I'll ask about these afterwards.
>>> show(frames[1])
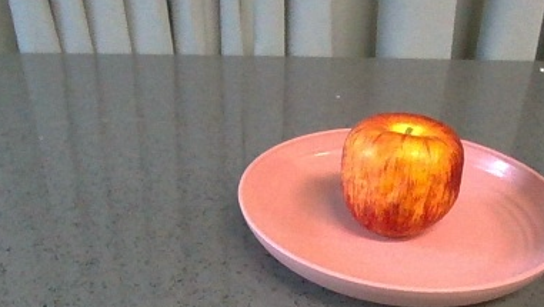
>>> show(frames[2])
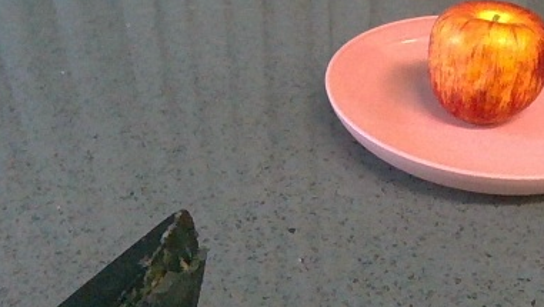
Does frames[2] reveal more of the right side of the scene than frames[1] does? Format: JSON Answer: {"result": "no"}
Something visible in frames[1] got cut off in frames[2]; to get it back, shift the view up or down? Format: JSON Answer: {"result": "up"}
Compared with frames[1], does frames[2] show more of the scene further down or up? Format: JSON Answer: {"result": "down"}
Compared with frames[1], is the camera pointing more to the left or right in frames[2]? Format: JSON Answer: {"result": "left"}
